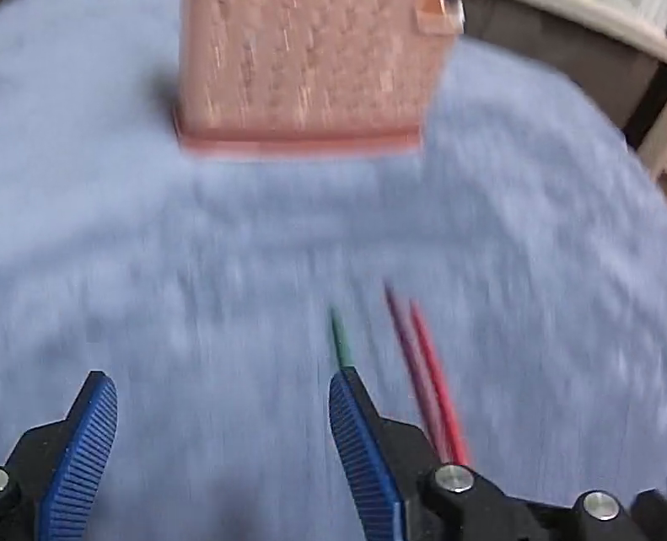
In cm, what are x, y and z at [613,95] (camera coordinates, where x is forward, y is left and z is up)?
(103.6, -67.4, 38.3)

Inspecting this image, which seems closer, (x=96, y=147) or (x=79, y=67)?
(x=96, y=147)

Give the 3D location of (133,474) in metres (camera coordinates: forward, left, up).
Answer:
(0.191, 0.078, -0.086)

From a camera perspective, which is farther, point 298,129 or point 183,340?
point 298,129

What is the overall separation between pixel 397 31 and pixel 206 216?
0.17 m

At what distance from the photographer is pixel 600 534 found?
0.227ft

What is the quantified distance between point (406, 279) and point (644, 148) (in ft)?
4.14

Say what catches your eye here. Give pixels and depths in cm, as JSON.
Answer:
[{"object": "pink perforated utensil holder", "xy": [304, 51], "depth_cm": 29.0}, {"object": "blue-grey cloth", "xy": [68, 237], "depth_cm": 25.4}]

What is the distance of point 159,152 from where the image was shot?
31.7 centimetres

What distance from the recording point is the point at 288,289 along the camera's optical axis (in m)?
0.27

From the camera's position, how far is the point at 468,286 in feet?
1.01

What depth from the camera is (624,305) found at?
0.34 m

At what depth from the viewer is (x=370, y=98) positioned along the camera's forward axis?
0.34 meters

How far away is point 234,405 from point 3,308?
0.403 ft

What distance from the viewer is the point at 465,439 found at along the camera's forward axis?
0.25m

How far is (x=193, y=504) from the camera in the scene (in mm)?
192

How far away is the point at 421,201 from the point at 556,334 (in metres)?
0.13

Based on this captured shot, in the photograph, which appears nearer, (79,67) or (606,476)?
(606,476)
